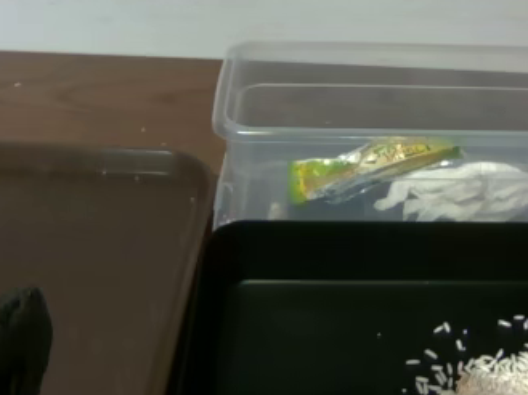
In this image, the tub seen at 477,92 sits on the gripper's right.
From where the picture was taken, the tub seen at 477,92 is about 15.8 inches away.
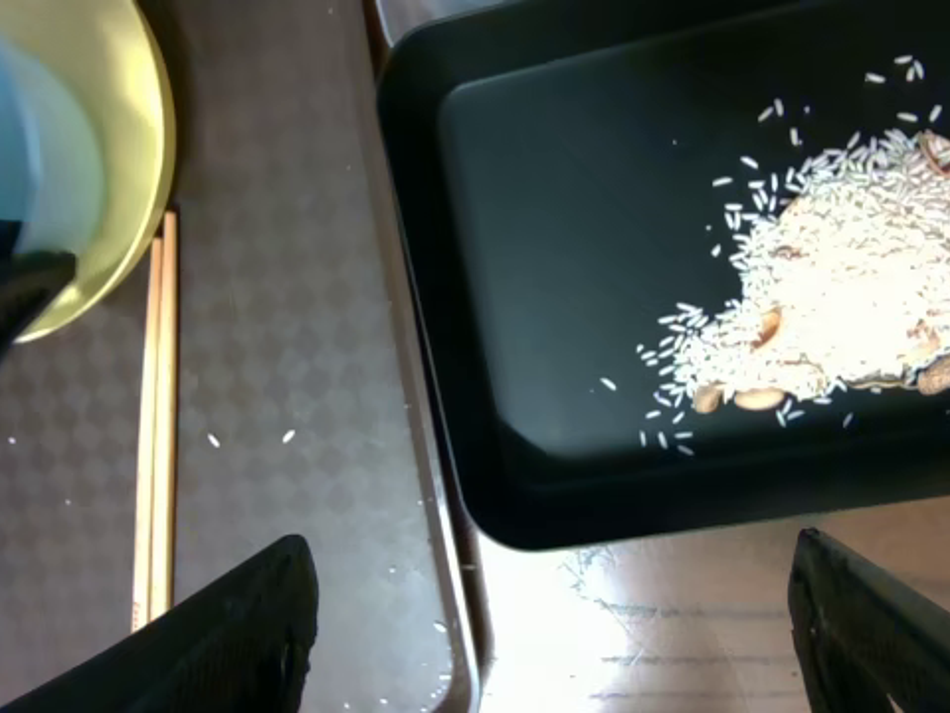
From where the picture was taken, the black tray seen at 547,298 is about 10.1 inches away.
